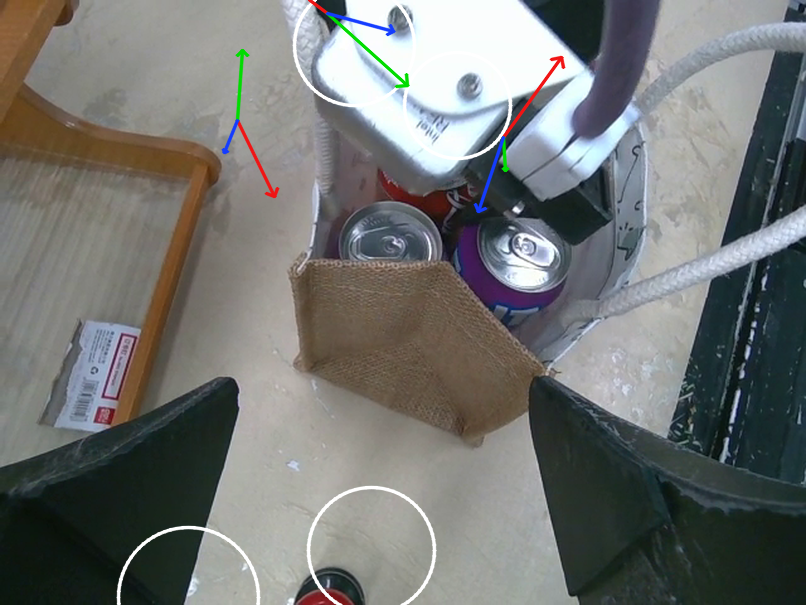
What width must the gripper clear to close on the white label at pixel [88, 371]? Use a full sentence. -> The white label at pixel [88, 371] is approximately 38 millimeters in width.
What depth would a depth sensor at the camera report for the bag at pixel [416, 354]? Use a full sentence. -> The z-distance from the camera to the bag at pixel [416, 354] is 292 millimeters.
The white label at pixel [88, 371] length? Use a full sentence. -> Tip to tip, the white label at pixel [88, 371] measures about 68 millimeters.
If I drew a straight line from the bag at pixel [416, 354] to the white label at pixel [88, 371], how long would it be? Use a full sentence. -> In the real scene, the bag at pixel [416, 354] and the white label at pixel [88, 371] are separated by 207 millimeters, point to point.
